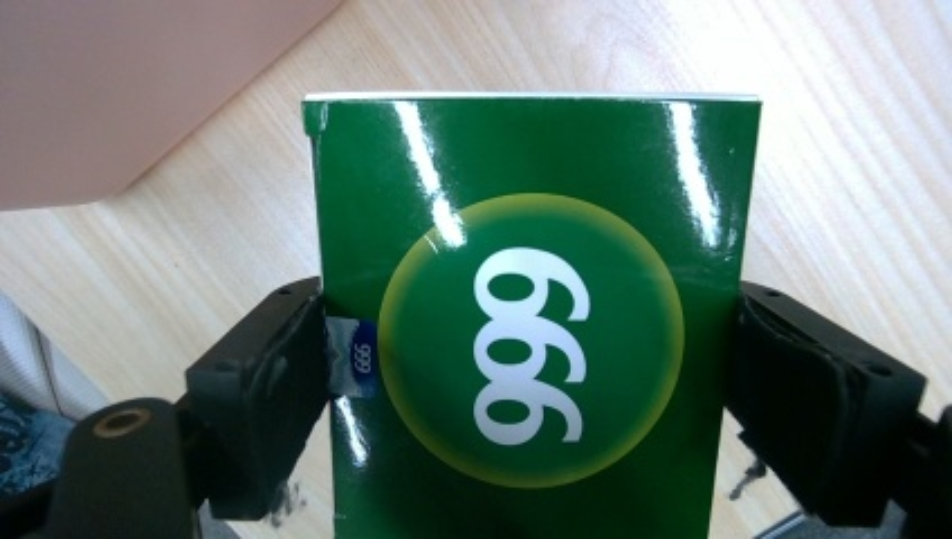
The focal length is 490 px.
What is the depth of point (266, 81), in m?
0.187
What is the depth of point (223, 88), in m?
0.175
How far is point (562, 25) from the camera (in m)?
0.183
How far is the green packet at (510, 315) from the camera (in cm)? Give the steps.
Real size ~ 6.9 cm
Edges: (328, 315), (730, 315)
Size in the image = 730 - 328 = 402 px
Depth = focal length * real size / size in the image = 490 * 6.9 / 402 = 8.4 cm
